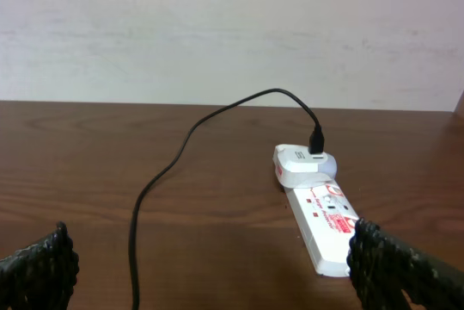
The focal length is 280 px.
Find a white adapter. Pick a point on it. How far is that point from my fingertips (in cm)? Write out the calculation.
Where the fingertips would meet: pixel (207, 256), depth ≈ 9.5 cm
White adapter: pixel (326, 215), depth ≈ 30.2 cm
Forward = object depth - fingertip depth = 30.2 - 9.5 = 20.7 cm
Right of the fingertips ≈ 12.9 cm
Down from the fingertips ≈ 3.2 cm
Distance = √(forward² + right² + down²) = √(20.7² + 12.9² + 3.2²) = 24.6 cm
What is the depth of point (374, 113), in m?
0.602
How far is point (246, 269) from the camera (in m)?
0.275
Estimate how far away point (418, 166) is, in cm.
43.1
